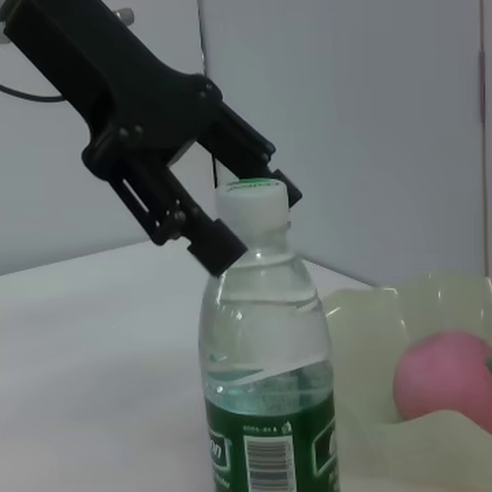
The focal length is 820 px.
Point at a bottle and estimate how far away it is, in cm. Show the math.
Position in the image: (264, 338)
Edges: (199, 353), (329, 345)
Size in pixels = sqrt((329 - 199)^2 + (353 - 345)^2) = 130 px
Actual size ≈ 5.7 cm
Distance from the camera = focal length * actual size / size in pixels = 820 * 5.7 / 130 = 36.0 cm
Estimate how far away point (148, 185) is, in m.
0.356
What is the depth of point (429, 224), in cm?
64.8
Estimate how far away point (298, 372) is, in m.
0.359
